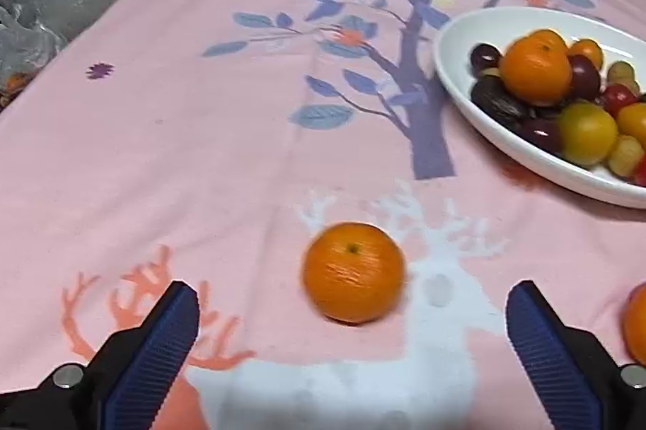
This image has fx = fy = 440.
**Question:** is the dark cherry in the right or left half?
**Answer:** right

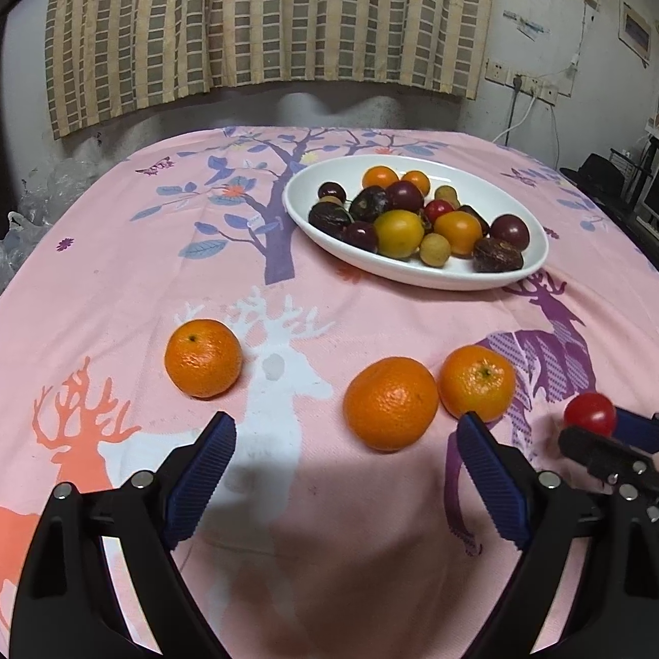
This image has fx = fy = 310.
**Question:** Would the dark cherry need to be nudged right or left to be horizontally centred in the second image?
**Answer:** left

